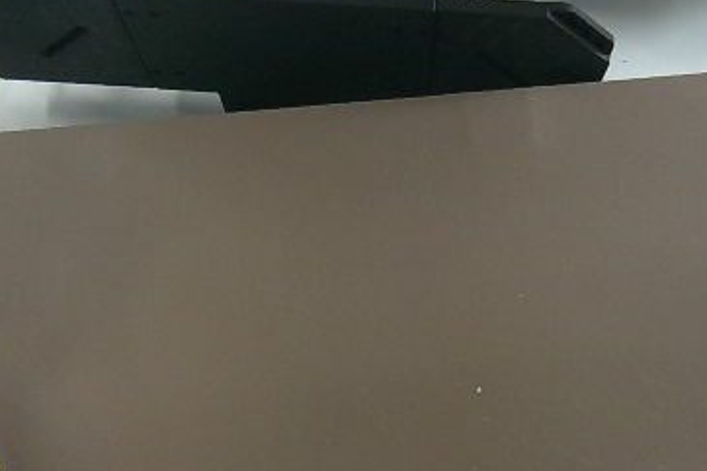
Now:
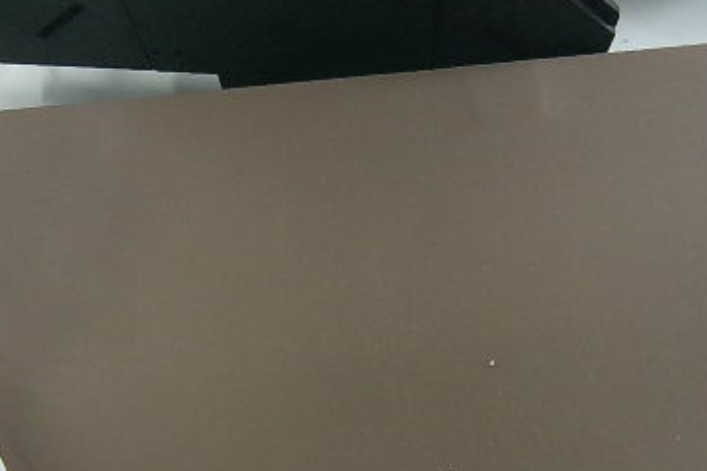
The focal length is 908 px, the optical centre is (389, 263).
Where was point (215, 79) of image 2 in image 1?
[216, 97]
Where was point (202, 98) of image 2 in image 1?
[202, 121]
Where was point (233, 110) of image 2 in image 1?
[233, 134]
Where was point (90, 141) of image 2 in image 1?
[91, 163]
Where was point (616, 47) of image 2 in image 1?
[611, 75]
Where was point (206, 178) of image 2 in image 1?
[203, 202]
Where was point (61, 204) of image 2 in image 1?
[61, 225]
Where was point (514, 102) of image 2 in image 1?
[508, 130]
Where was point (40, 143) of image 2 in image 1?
[41, 165]
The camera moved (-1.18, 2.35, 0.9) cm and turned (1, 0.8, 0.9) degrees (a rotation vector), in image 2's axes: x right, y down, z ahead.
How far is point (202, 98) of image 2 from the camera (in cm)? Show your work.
In image 1: (202, 121)
Lens distortion: small
With the camera's turn undone = (202, 121) rotated by (-1, -0.8, -0.9) degrees = (187, 140)
Disparity in y = 140 − 98 = 42 px
Pixels from centre = 140 − 263 = -123 px
Depth = (focal length × move down − pixels from centre × move ahead) ÷ disparity = (908 × 2.35 − (-123) × 0.9) ÷ 42 = (2133.8 − (-110.7)) ÷ 42 = 2244.5 ÷ 42 = 53.4 cm
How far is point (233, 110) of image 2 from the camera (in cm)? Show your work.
In image 1: (233, 134)
Lens distortion: small
With the camera's turn undone = (233, 134) rotated by (-1, -0.8, -0.9) degrees = (218, 152)
Disparity in y = 152 − 110 = 42 px
Pixels from centre = 152 − 263 = -111 px
Depth = (focal length × move down − pixels from centre × move ahead) ÷ disparity = (908 × 2.35 − (-111) × 0.9) ÷ 42 = (2133.8 − (-99.9)) ÷ 42 = 2233.7 ÷ 42 = 53.2 cm
